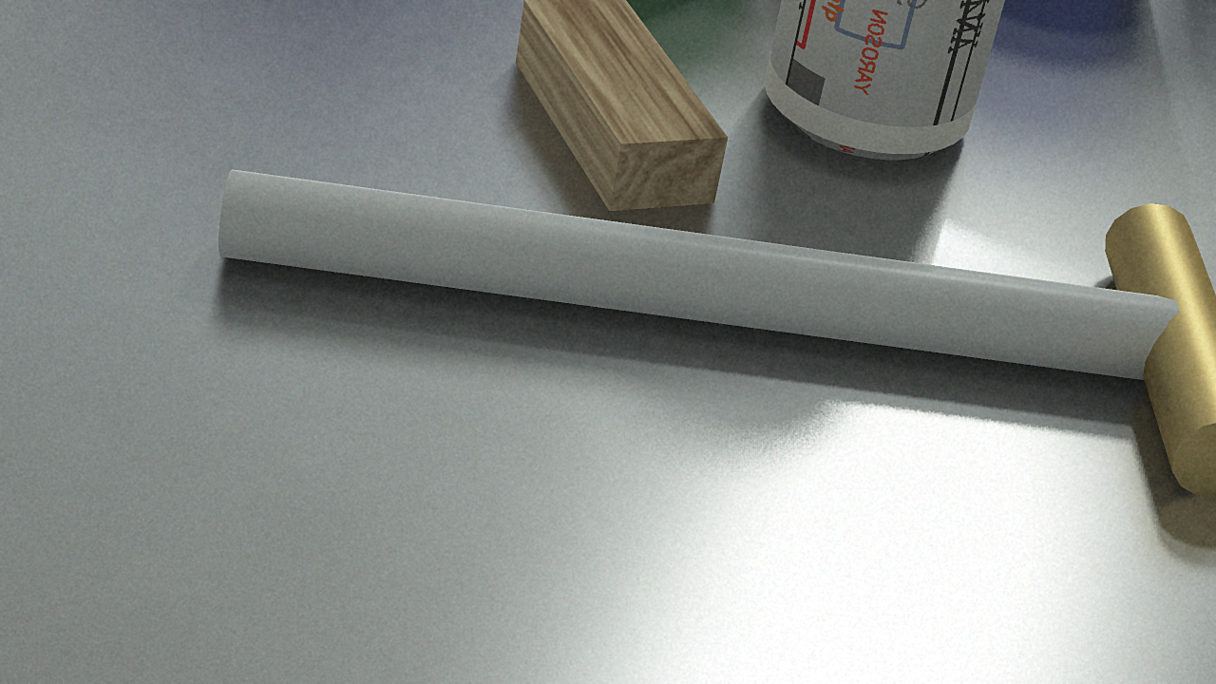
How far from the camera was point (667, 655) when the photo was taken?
50.4 centimetres

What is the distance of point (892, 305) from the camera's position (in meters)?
0.604

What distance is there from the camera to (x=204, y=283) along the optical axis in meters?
0.598

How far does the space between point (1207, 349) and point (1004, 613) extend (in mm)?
114

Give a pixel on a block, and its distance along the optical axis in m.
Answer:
(620, 104), 0.666 m

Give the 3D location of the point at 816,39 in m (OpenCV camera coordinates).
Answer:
(0.068, -0.098, 0.691)

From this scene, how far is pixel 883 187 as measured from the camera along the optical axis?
0.696 metres

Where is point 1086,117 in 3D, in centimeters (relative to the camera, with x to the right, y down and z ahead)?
(17.0, -8.0, 75.7)

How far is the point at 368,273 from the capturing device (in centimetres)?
60.3

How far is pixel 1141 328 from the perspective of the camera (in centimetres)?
60.9

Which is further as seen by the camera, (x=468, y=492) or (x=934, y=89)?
(x=934, y=89)

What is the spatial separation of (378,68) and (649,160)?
0.112 m

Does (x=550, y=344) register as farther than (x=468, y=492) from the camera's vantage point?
Yes

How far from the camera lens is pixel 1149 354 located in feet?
2.000

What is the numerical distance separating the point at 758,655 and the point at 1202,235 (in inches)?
10.76

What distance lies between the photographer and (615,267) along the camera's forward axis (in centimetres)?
59.9

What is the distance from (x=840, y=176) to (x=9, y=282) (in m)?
0.268

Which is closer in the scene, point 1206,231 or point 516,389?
point 516,389
